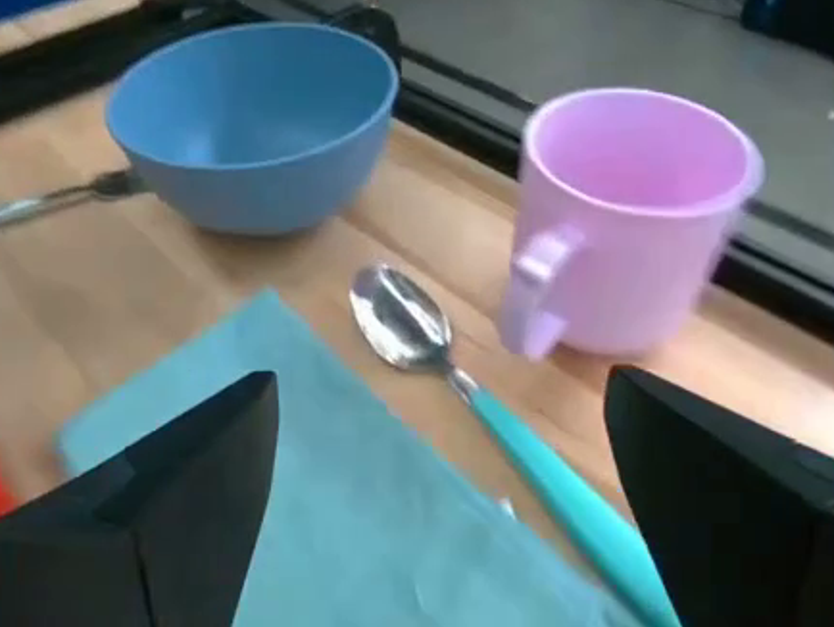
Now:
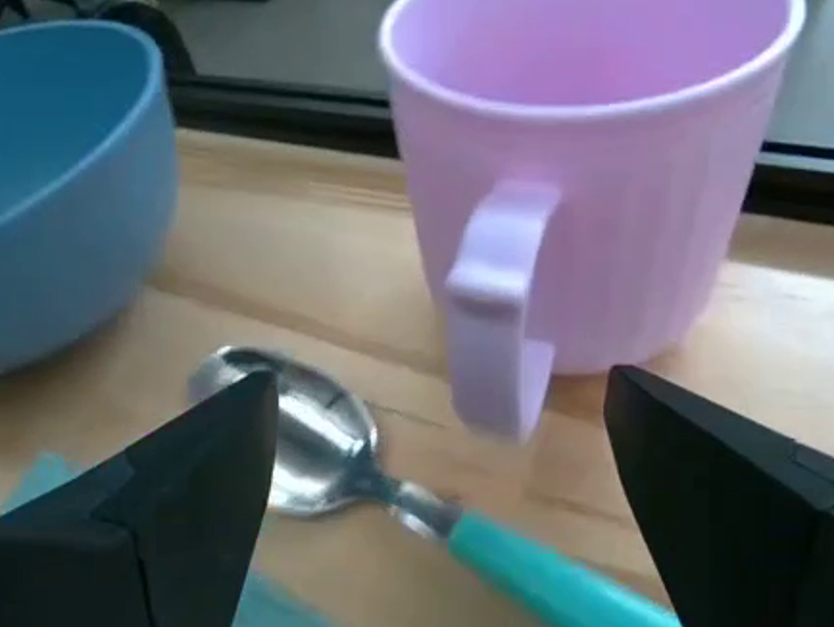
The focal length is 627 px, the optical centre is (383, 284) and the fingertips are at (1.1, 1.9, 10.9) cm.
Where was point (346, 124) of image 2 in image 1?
[490, 147]
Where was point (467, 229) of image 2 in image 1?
[532, 238]
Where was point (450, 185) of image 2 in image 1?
[537, 216]
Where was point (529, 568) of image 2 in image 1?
[510, 427]
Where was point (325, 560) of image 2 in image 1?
[401, 392]
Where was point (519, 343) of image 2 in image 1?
[542, 301]
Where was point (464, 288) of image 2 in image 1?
[522, 268]
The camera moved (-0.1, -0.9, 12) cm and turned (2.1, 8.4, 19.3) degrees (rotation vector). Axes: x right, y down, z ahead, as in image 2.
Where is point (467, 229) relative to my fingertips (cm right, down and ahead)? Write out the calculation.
In image 1: (532, 238)
Lens distortion: small
Corrected for the turn = (532, 238) rotated by (-2.1, -8.4, -19.3) degrees = (420, 231)
Shift in x = 420 - 467 = -47 px
Pixels from centre = 420 - 383 = 37 px
Depth = (focal length * move right - pixels from centre * move ahead) / shift = (627 * (-0.1) - 37 * 12) / (-47) = (-62.7 - 444) / (-47) = -506.7 / (-47) = 10.8 cm
Right of the camera = (x - centre x) * depth / focal length = (467 - 383) * 10.8 / 627 = 1.4 cm
Down from the camera = (y - centre y) * depth / focal length = (229 - 284) * 10.8 / 627 = -0.9 cm
From the fingertips = (right, down, depth) - fingertips = (1.4, -0.9, 10.8) - (1.1, 1.9, 10.9) = (0.3, -2.8, -0.1) cm
Would closing now pinch that exact spot? no
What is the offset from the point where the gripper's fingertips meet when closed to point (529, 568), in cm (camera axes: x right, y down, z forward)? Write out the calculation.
In image 1: (510, 427)
Lens distortion: small
Corrected for the turn = (510, 427) rotated by (-2.1, -8.4, -19.3) degrees = (462, 413)
Shift in y = 413 - 568 = -155 px
Pixels from centre = 413 - 284 = 129 px
Depth = (focal length * move down - pixels from centre * move ahead) / shift = (627 * (-0.9) - 129 * 12) / (-155) = (-564.3 - 1548) / (-155) = -2112.3 / (-155) = 13.6 cm
Right of the camera = (x - centre x) * depth / focal length = (529 - 383) * 13.6 / 627 = 3.2 cm
Down from the camera = (y - centre y) * depth / focal length = (568 - 284) * 13.6 / 627 = 6.2 cm
From the fingertips = (right, down, depth) - fingertips = (3.2, 6.2, 13.6) - (1.1, 1.9, 10.9) = (2.1, 4.3, 2.7) cm
Would closing now pinch that exact spot? no
